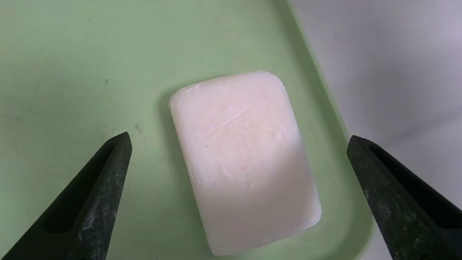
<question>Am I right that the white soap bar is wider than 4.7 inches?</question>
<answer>Nope.</answer>
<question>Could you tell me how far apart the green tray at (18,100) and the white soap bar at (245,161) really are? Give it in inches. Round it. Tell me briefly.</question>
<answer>Best guess: 5 inches.</answer>
